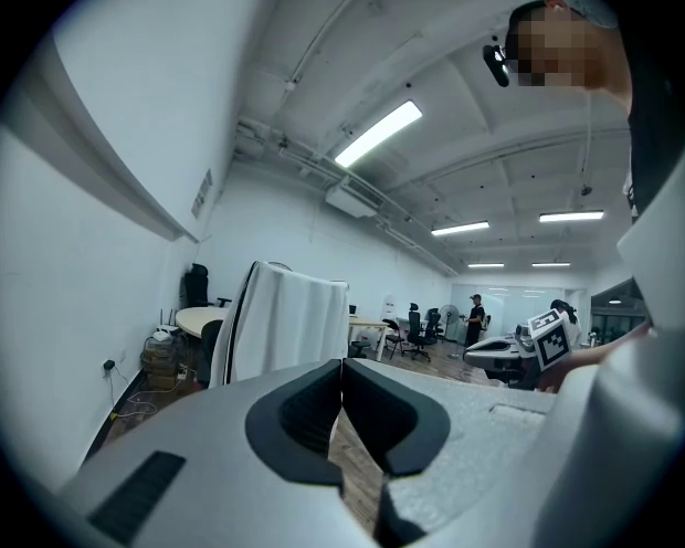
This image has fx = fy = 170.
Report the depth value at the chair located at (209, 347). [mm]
around 402 millimeters
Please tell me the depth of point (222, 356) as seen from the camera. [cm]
around 36.2 centimeters
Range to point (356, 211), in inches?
around 132.2 inches
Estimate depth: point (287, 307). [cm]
around 39.4 centimeters
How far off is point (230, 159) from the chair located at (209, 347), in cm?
around 304.2 centimeters
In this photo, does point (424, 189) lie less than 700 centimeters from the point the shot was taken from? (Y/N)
Y
